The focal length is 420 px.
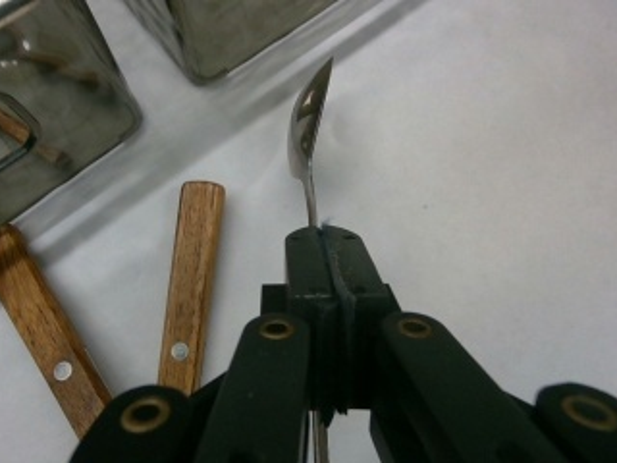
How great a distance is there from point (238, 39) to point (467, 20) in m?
0.110

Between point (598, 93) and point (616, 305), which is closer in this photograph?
point (616, 305)

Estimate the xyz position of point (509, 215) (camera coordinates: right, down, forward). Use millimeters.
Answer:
(82, -7, 175)

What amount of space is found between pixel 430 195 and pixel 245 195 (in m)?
0.075

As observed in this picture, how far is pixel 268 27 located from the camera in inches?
6.71

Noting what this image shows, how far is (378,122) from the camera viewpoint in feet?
0.593

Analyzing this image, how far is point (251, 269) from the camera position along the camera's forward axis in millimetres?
160

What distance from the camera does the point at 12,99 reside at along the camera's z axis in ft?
0.368

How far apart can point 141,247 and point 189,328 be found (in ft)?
0.129

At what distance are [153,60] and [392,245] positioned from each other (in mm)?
129

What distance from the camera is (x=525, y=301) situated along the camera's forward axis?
16.6 cm

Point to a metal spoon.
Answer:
[307, 124]

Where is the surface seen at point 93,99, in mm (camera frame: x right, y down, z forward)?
(-72, -44, 136)

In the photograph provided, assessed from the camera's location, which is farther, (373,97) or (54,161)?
(373,97)

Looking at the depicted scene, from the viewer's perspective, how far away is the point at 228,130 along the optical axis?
0.174 meters

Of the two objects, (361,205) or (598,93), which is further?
(598,93)

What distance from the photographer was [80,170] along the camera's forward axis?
16.0cm

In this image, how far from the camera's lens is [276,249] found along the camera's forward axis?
0.163m
